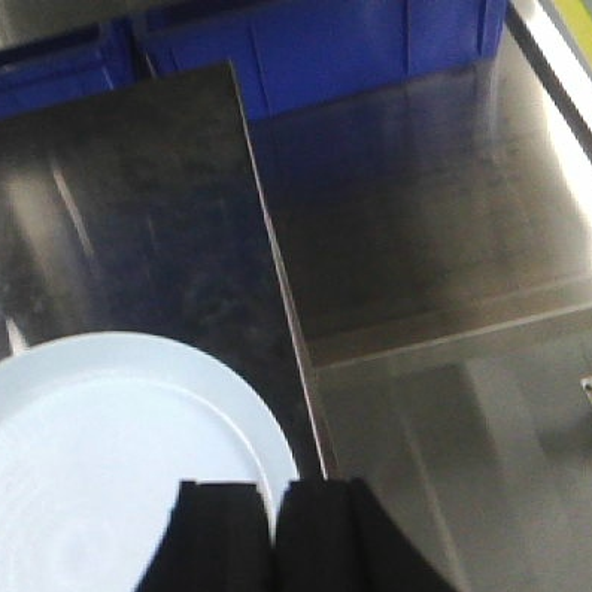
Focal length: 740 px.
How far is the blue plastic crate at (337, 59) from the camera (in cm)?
101.4
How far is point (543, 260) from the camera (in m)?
0.834
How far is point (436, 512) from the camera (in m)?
1.096
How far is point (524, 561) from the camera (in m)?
1.031
